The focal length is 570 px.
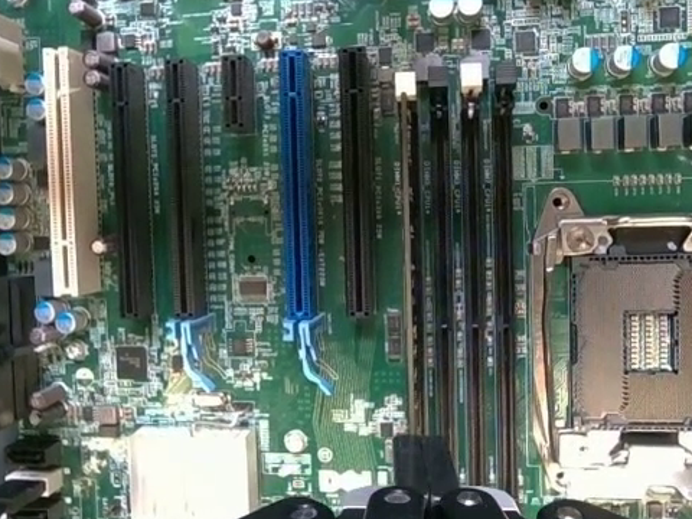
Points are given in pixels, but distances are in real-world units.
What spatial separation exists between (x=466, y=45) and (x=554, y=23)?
30 millimetres

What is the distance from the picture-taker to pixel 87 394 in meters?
0.220

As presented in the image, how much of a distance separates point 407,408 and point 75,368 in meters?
0.126

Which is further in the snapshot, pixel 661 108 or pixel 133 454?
pixel 133 454

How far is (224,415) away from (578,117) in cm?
16.2

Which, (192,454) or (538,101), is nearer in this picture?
(538,101)

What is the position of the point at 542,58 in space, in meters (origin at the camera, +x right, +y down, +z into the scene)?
(0.066, -0.067, 0.184)

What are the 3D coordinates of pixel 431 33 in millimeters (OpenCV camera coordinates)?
(29, -77, 189)

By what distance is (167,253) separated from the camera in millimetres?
209

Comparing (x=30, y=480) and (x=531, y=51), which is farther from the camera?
(x=30, y=480)

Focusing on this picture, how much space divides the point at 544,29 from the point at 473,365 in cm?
11.6

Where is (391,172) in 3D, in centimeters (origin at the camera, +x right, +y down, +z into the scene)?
(1.6, -3.0, 19.5)

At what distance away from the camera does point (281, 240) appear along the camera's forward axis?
0.668 ft

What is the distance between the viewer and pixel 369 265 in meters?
0.192

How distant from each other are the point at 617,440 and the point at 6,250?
0.224 m

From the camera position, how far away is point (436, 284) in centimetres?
19.3

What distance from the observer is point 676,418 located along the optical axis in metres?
0.183

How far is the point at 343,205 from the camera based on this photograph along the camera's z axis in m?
0.193

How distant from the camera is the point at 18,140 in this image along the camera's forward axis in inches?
8.50

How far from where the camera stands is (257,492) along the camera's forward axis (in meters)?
0.210

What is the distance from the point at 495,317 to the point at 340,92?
9.2cm
